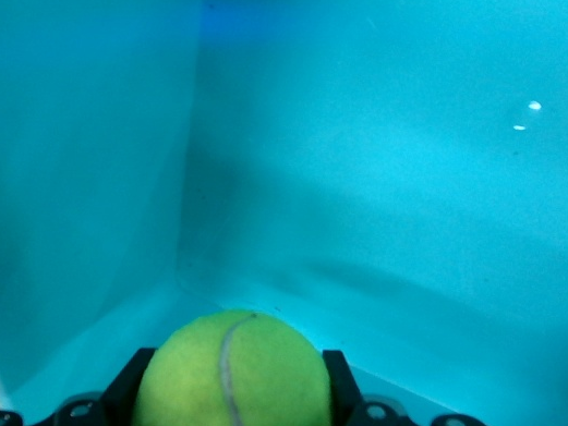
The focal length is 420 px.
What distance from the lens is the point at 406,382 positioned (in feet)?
0.73

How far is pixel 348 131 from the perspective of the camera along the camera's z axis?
156 millimetres

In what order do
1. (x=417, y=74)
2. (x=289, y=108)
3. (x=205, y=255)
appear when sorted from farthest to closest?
1. (x=205, y=255)
2. (x=289, y=108)
3. (x=417, y=74)

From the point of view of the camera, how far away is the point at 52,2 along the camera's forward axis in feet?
0.29

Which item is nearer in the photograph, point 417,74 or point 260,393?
point 260,393

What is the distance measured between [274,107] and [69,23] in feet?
0.26

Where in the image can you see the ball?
(232, 393)

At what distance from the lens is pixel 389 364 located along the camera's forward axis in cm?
21.9

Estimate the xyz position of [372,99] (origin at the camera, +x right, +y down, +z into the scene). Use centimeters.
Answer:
(3.1, -3.9, 14.7)

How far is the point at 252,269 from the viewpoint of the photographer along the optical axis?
21.2 centimetres

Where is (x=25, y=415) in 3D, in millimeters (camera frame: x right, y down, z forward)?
(-94, 74, 149)

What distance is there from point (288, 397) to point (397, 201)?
85mm

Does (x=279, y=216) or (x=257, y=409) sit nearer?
(x=257, y=409)

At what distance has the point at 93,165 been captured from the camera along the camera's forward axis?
127 millimetres

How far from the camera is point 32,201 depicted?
0.11 metres

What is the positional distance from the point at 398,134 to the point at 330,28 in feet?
0.14

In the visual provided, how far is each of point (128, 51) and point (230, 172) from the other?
0.236ft

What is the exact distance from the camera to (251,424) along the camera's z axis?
11.4cm
